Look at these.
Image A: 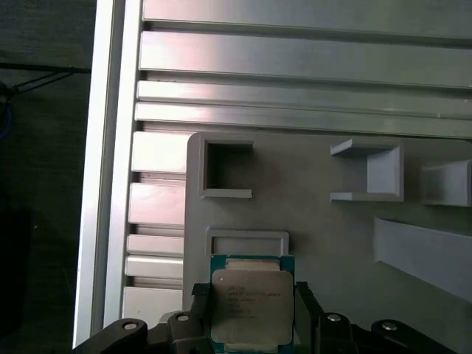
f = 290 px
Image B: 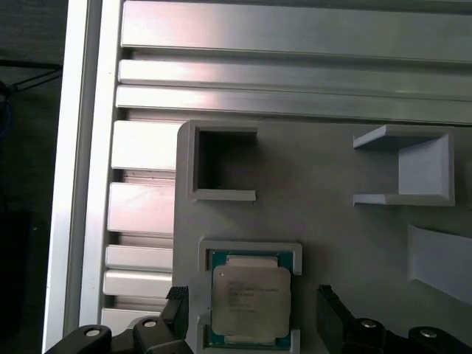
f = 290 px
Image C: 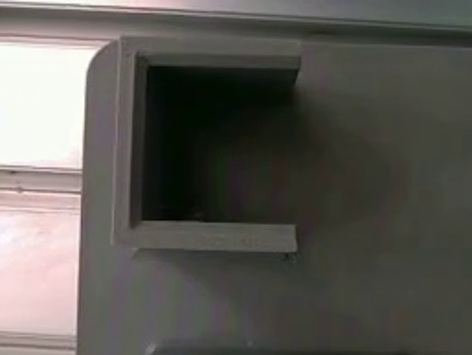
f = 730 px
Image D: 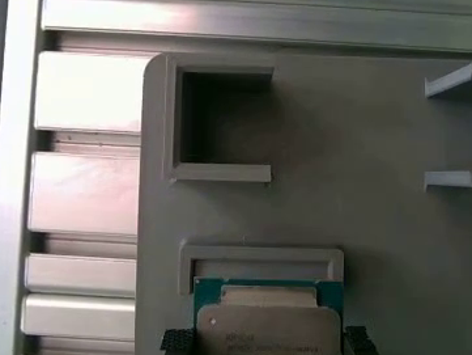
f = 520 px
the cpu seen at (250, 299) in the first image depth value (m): 0.15
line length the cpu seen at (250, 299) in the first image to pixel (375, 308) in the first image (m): 0.12
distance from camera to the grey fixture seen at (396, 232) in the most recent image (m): 0.20
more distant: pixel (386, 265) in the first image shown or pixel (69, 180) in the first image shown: pixel (69, 180) in the first image shown
